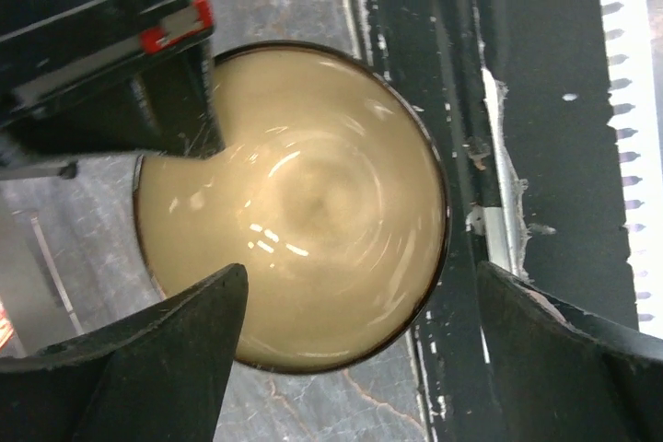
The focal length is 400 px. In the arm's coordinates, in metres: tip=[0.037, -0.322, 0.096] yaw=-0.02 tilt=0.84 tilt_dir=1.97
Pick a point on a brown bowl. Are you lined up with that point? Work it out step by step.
Brown bowl: pixel (314, 204)
Going straight down, the gripper lands at: (387, 255)
Offset right in the image: about -0.042 m
Offset up in the image: about 0.020 m
Image right, in the arm's axes = (cos(yaw), sin(yaw)) = (cos(-0.02), sin(-0.02)) = (1.000, -0.020)
Image up, in the arm's axes = (-sin(yaw), cos(yaw)) = (0.020, 1.000)
Move = offset right * image right + offset up * image up = -0.042 * (1.000, -0.020) + 0.020 * (0.020, 1.000) = (-0.042, 0.021) m
New position = tip + move = (0.037, -0.322) + (-0.042, 0.021) = (-0.005, -0.301) m
Distance to move = sqrt((-0.042)^2 + 0.021^2) = 0.047 m
Lined up (within 0.02 m)? 0.047 >= 0.02, so no
